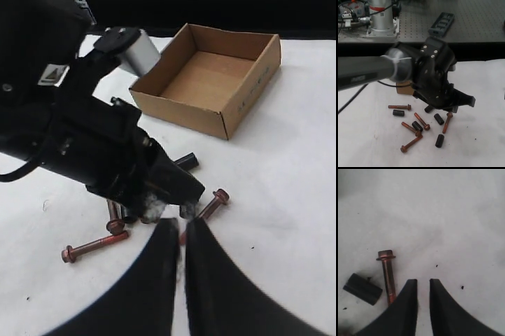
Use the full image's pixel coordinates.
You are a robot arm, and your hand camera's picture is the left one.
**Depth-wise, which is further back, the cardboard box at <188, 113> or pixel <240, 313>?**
Looks like the cardboard box at <188, 113>.

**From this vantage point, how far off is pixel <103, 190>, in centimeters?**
27.2 cm or so.

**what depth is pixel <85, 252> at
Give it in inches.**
Depth: 15.5 in.

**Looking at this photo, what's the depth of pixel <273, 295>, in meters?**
Approximately 0.317 m.

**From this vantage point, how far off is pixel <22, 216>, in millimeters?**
I'd estimate 460 mm.

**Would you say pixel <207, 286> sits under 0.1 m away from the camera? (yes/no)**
Yes.

